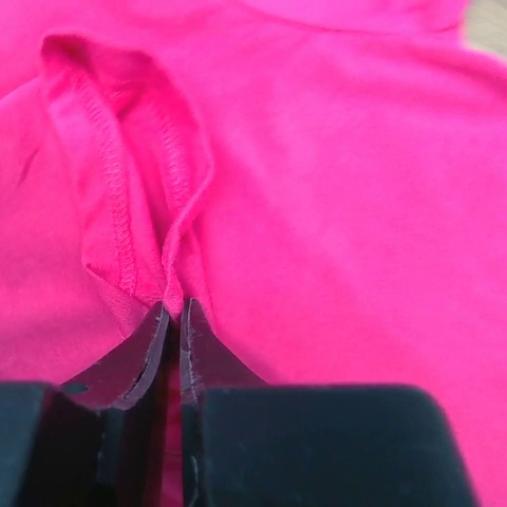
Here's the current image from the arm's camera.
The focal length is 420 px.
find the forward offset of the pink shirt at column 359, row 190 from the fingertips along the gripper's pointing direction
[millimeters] About 48 mm.
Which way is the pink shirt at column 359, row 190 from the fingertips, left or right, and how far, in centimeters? 7.3 cm to the right.
